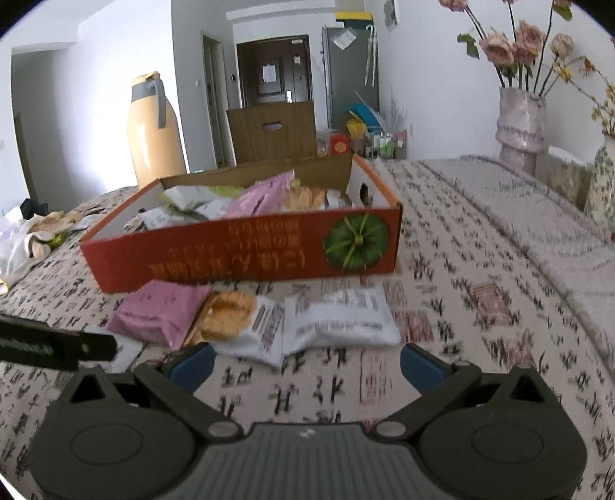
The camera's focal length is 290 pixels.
1. The cardboard box located at [276, 247] stays where it is. Does the cream thermos jug need to be moved left or right to reach it? Format: JSON
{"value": "right"}
2. Which direction, right or left, would a robot push the cardboard box located at [276, 247] to get it to the pink packet located at [158, 313]? Format: JSON
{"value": "left"}
3. Seen from the wrist camera, is moving the cream thermos jug toward the white snack packet located at [344, 318] a move to the right or to the left? Format: JSON
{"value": "right"}
4. Thinking about the cream thermos jug, would the pink packet located at [158, 313] need to go farther away from the camera or closer to the camera to end up in the same spot? Format: JSON
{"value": "farther"}
5. Quick one: in the image, is the white snack packet located at [344, 318] down or up from the cream thermos jug? Format: JSON
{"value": "down"}
